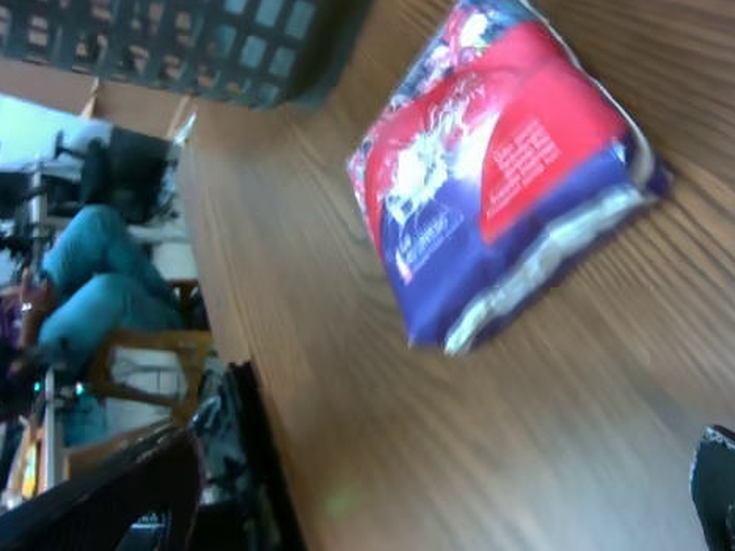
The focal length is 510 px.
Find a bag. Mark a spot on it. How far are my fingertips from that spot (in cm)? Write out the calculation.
Where the fingertips would meet: at (443, 453), depth ~ 9.5 cm
Bag: at (503, 164), depth ~ 19.4 cm
Ahead = object depth - fingertip depth = 19.4 - 9.5 = 9.9 cm
Right of the fingertips ~ 2.3 cm
Down from the fingertips ~ -7.4 cm
Distance = sqrt(ahead**2 + right**2 + down**2) = sqrt(9.9**2 + 2.3**2 + (-7.4)**2) = 12.6 cm
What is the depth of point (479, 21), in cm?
21.7
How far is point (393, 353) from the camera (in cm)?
32.7
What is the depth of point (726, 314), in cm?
19.0
